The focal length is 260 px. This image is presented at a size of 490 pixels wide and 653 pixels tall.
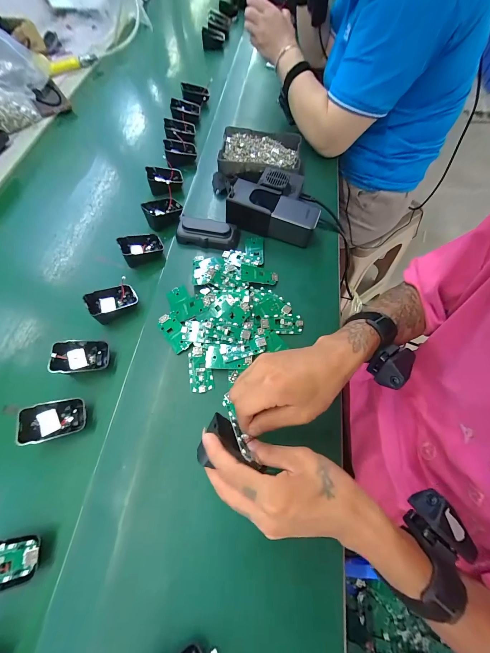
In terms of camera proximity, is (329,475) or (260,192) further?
(260,192)

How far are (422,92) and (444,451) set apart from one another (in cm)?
62.9

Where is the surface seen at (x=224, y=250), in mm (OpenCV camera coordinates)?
(-37, -133, 466)

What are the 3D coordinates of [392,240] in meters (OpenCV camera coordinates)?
(0.462, -0.271, 0.832)

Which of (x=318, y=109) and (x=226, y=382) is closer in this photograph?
(x=226, y=382)

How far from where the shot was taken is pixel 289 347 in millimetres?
388

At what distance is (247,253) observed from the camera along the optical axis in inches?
18.14

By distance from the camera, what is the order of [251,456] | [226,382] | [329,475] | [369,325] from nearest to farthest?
[329,475]
[251,456]
[369,325]
[226,382]

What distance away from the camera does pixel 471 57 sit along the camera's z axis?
469 millimetres

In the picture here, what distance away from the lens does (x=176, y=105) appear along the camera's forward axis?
0.619 meters

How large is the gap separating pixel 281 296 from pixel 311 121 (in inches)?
15.93

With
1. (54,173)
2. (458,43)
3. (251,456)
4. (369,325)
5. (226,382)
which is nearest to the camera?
(251,456)

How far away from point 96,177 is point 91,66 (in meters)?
0.516

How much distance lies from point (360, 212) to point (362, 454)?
1.899 ft

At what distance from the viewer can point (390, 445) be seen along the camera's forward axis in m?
0.380

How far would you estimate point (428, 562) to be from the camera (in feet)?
0.741

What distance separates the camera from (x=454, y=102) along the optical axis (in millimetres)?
538

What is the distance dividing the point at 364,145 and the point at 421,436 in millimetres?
588

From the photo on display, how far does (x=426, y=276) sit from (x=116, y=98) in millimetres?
1085

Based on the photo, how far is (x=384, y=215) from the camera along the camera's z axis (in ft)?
2.309

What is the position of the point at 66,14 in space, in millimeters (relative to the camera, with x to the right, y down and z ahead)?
(-613, -1070, 908)

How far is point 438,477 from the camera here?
1.101 ft
